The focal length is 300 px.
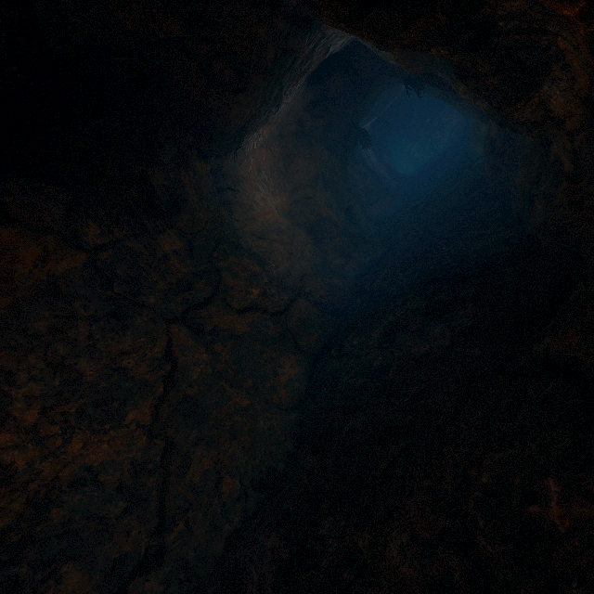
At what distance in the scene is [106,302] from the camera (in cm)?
423

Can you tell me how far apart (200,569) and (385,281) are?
19.1ft

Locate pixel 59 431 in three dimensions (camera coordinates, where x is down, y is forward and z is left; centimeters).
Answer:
(156, 346, 276)

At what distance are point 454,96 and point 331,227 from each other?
16.4 feet

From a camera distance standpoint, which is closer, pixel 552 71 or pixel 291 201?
pixel 552 71

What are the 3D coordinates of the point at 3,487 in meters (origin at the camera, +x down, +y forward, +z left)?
(1.93, 3.00, 2.97)

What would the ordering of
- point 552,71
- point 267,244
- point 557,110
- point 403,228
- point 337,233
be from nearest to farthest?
point 552,71
point 557,110
point 267,244
point 337,233
point 403,228

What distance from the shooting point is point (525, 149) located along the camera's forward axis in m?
5.19

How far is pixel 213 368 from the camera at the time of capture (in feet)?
15.7

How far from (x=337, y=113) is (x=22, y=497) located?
11715 millimetres

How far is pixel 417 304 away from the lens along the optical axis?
16.0ft

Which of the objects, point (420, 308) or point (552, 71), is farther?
point (420, 308)

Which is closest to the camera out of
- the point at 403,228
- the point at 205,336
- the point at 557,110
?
the point at 557,110

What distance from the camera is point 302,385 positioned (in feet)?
18.0

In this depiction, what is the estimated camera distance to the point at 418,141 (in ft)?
78.3

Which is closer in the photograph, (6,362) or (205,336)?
(6,362)

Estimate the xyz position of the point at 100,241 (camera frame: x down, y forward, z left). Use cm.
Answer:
(-81, 436, 288)

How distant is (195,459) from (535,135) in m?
5.92

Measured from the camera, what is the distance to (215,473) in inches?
151

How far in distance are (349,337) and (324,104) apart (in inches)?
285

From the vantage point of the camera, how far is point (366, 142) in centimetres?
1400

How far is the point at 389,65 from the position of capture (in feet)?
28.3

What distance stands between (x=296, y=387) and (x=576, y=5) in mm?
5210
